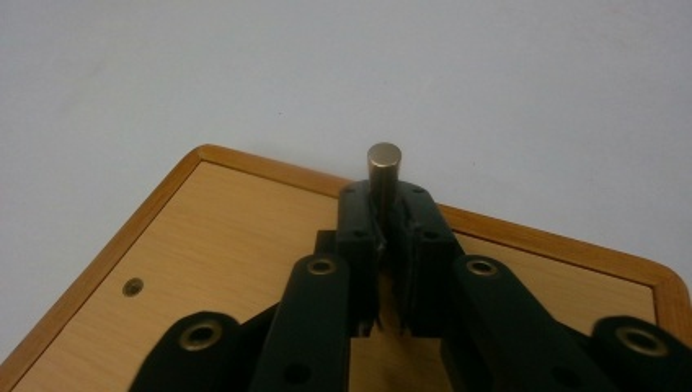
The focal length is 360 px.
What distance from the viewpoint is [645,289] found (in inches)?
3.97

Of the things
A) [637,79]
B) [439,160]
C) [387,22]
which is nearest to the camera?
[439,160]

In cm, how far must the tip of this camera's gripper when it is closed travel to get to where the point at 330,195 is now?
2.1

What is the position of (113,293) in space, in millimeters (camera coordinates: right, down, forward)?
(-72, 30, 110)

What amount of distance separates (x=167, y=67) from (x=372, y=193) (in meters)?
0.195

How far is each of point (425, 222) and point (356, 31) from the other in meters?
0.188

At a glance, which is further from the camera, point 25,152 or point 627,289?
point 25,152

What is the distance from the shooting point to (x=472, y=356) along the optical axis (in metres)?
0.065

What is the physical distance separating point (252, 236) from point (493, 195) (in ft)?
0.322

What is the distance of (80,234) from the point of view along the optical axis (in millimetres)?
151

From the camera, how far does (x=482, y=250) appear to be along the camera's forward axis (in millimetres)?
113

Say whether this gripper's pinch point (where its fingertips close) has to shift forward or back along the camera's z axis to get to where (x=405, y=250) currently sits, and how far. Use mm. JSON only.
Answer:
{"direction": "back", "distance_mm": 34}

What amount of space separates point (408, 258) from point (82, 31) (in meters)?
0.302

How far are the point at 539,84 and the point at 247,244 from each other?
0.169 meters

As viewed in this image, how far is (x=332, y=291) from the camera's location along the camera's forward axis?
2.48 inches

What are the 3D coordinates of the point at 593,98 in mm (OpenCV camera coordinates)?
(125, -49, 177)

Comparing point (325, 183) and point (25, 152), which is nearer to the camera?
point (325, 183)

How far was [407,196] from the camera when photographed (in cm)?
8.9

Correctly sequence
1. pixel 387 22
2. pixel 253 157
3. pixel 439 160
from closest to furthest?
pixel 253 157
pixel 439 160
pixel 387 22

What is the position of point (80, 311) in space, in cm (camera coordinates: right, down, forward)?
(-8.1, 3.5, 10.7)

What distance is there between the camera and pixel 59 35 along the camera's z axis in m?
0.255

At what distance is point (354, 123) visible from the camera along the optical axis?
7.04 inches

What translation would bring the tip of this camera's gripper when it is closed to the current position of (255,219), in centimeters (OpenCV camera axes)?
(-4.0, 0.2, 1.1)

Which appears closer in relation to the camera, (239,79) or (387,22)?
(239,79)

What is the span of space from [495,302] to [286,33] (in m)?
0.223

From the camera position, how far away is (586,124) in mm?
167

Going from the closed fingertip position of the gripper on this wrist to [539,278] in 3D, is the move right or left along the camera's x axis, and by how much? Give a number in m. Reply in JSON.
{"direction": "right", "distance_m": 0.049}
